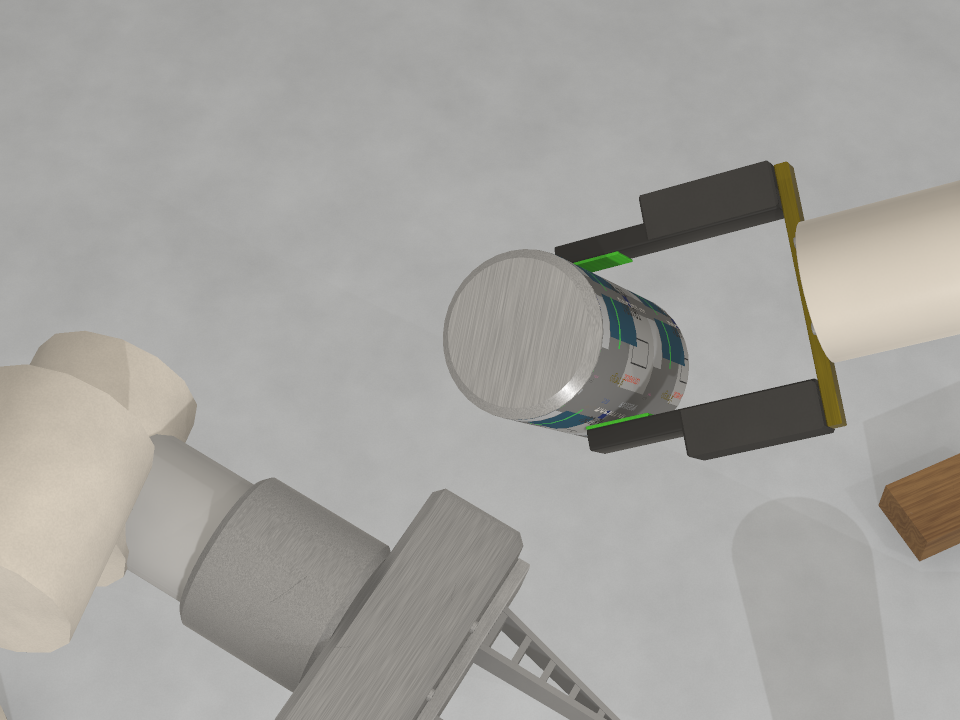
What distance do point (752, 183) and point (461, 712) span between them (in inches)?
14.48

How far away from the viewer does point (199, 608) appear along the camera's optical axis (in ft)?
2.215

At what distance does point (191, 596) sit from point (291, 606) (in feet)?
0.134

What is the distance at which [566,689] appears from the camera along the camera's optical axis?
2.301 ft

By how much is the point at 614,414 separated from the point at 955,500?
1.160 ft

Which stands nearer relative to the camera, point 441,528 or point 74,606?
point 74,606

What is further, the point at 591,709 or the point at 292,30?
the point at 292,30

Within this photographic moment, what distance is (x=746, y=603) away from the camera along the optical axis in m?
0.970

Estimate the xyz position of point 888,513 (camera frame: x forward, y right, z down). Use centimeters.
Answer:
(100.1, 23.3, 8.8)

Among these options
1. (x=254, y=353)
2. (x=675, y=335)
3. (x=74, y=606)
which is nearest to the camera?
(x=74, y=606)

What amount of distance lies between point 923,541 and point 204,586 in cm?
46.5

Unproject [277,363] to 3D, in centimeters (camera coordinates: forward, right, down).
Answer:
(106.5, -12.3, 0.2)

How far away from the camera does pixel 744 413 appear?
68.2 centimetres

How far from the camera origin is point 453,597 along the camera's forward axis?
2.234 ft

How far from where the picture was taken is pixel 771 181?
68.9 cm

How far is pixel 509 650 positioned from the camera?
0.950m

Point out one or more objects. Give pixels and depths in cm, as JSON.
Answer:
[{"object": "can", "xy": [560, 345], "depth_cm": 66.1}]

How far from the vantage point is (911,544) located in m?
0.989
